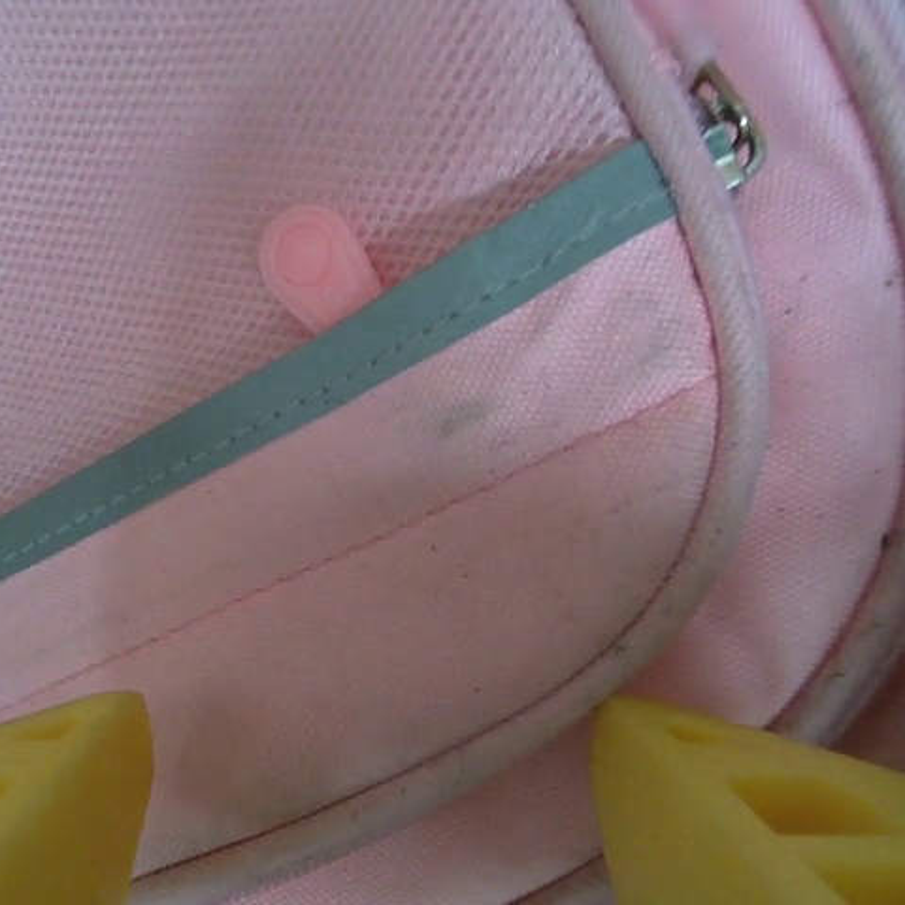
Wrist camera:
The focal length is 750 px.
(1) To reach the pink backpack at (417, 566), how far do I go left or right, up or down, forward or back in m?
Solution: 0.006 metres right, 0.020 metres up, 0.007 metres forward.
